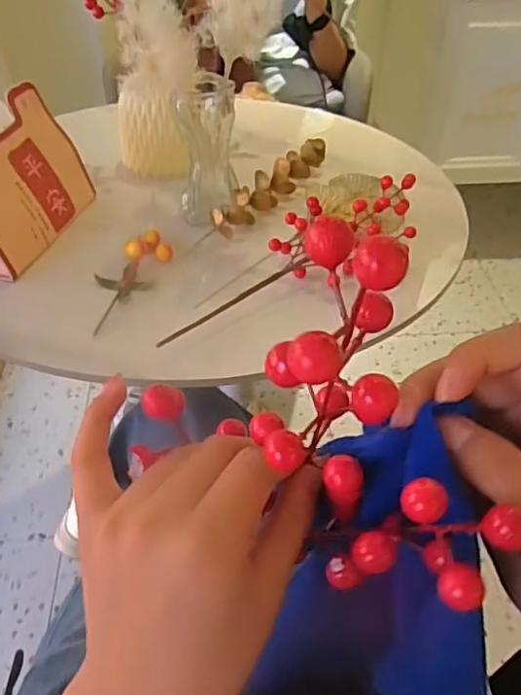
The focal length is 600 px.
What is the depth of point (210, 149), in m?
0.651
